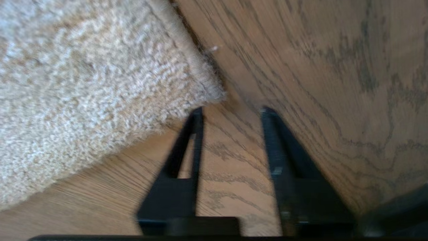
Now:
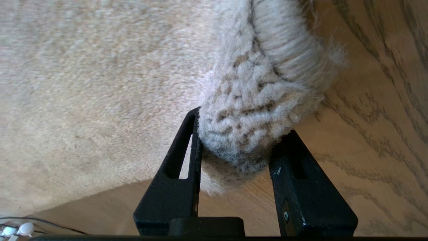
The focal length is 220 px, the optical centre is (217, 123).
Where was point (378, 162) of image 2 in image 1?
[225, 165]
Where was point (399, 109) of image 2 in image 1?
[218, 114]
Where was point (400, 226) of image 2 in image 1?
[270, 215]
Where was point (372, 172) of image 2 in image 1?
[225, 174]
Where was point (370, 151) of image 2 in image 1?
[214, 156]
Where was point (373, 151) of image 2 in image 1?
[216, 155]
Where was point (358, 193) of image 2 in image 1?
[225, 195]
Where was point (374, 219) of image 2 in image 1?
[249, 214]
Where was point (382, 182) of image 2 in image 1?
[238, 182]
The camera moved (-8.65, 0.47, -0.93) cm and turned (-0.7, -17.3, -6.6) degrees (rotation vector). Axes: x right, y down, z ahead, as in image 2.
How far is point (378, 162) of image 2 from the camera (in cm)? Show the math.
Match in image 1: (225, 165)
Lens distortion: small
Corrected for the turn = (225, 165) rotated by (0.7, 17.3, 6.6) degrees = (289, 169)
Disparity in x = 289 − 378 = -89 px
Pixels from centre = 289 − 217 = 72 px
Depth = (focal length × move right − pixels from centre × move ahead) ÷ disparity = (220 × (-8.65) − 72 × (-0.93)) ÷ (-89) = (-1903 − (-66.96)) ÷ (-89) = -1836.04 ÷ (-89) = 20.6 cm
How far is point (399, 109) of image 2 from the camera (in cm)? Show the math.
Match in image 1: (218, 114)
Lens distortion: small
Corrected for the turn = (218, 114) rotated by (0.7, 17.3, 6.6) degrees = (288, 115)
Disparity in x = 288 − 399 = -111 px
Pixels from centre = 288 − 217 = 71 px
Depth = (focal length × move right − pixels from centre × move ahead) ÷ disparity = (220 × (-8.65) − 71 × (-0.93)) ÷ (-111) = (-1903 − (-66.03)) ÷ (-111) = -1836.97 ÷ (-111) = 16.5 cm
